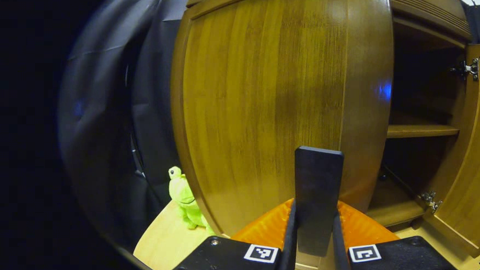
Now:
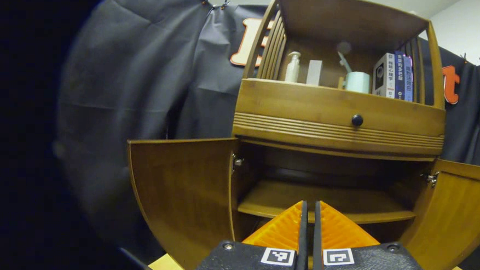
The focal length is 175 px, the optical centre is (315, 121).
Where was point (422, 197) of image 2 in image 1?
[462, 102]
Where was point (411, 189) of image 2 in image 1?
[441, 96]
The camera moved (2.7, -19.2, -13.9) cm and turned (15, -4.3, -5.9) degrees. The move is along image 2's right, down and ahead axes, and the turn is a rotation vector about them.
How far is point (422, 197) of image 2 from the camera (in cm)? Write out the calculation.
Same point in image 1: (462, 102)
Lens distortion: too large to triangulate
Depth ≈ 38.6 cm
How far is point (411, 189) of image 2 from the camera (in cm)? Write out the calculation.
Same point in image 1: (441, 96)
Lens distortion: too large to triangulate
Depth ≈ 45.7 cm
